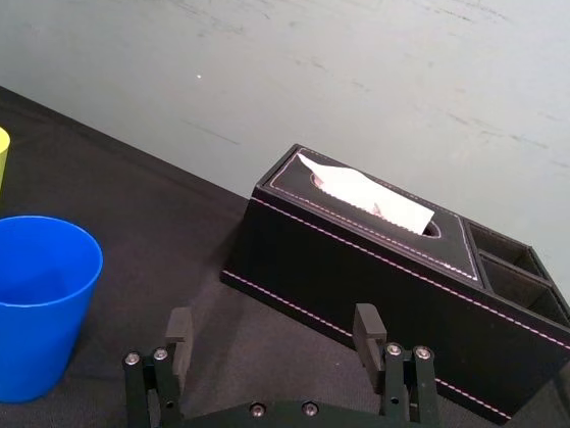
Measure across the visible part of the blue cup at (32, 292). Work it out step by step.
Real span ≈ 9.2 cm
Edge pixels: (15, 218), (55, 385)
Span in the image = √((55 − 15)² + (385 − 218)²) = 172 px
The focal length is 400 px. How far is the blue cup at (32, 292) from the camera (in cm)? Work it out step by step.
Distance from the camera = focal length × real span ÷ span in the image = 400 × 9.2 ÷ 172 = 21.4 cm
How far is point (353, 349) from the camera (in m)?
0.32
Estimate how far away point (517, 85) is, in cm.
55.6
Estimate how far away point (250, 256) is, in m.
0.32
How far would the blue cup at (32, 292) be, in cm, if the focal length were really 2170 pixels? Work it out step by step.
Distance from the camera = focal length × real span ÷ span in the image = 2170 × 9.2 ÷ 172 = 116.1 cm
